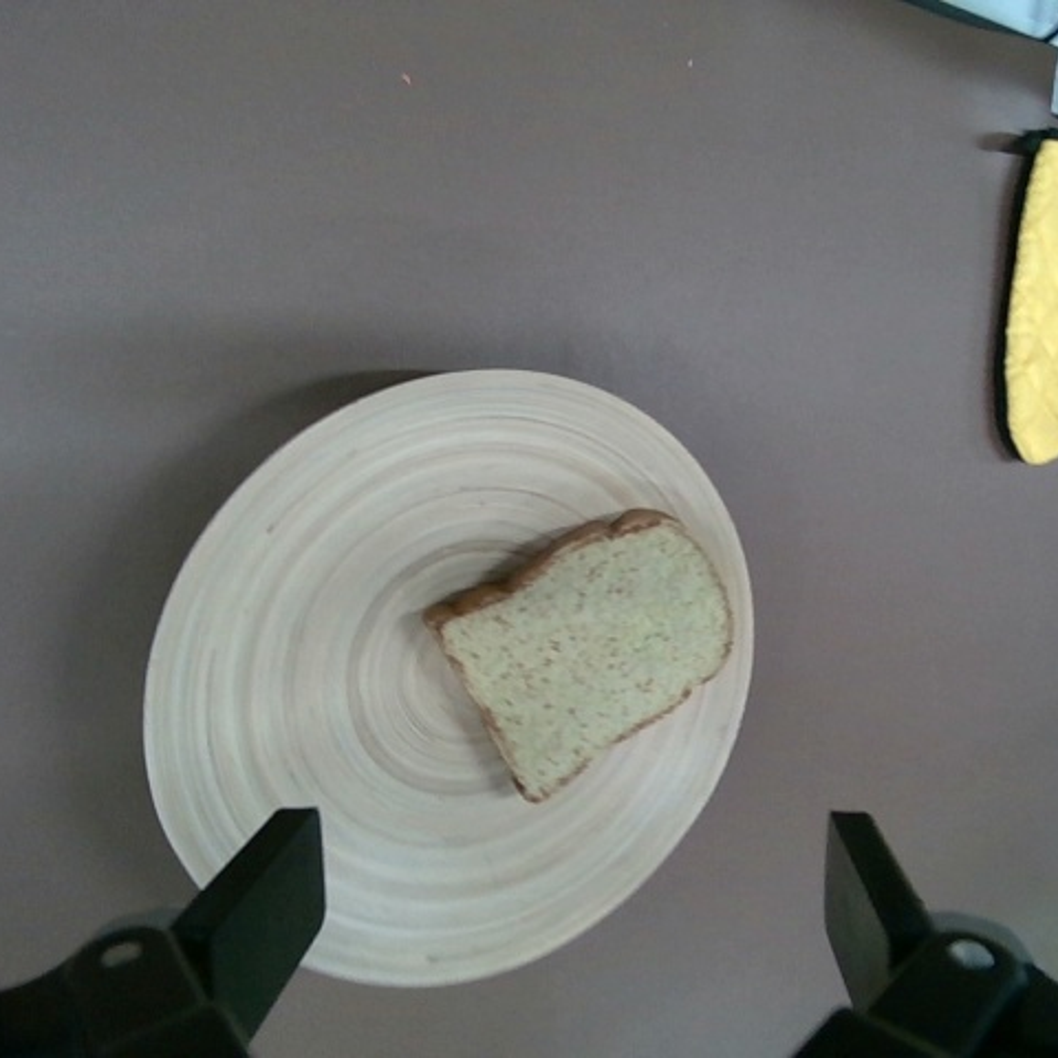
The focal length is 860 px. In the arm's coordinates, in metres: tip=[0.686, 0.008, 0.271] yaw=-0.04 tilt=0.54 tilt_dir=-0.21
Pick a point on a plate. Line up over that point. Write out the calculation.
Plate: at (300, 684)
Going straight down, the gripper lands at: (317, 597)
Gap right in the picture ~ -0.010 m
Gap up in the picture ~ -0.040 m
Picture right, in the arm's axes = (cos(yaw), sin(yaw)) = (cos(-0.04), sin(-0.04)) = (0.999, -0.040)
Picture up, in the arm's axes = (-sin(yaw), cos(yaw)) = (0.040, 0.999)
Move = gap right * picture right + gap up * picture up = -0.010 * (0.999, -0.040) + (-0.040) * (0.040, 0.999) = (-0.012, -0.040) m
Goal = tip + move = (0.686, 0.008) + (-0.012, -0.040) = (0.674, -0.032) m
Distance to move = sqrt((-0.012)**2 + (-0.040)**2) = 0.042 m
Lined up already (within 0.02 m)? 0.042 >= 0.02, so no
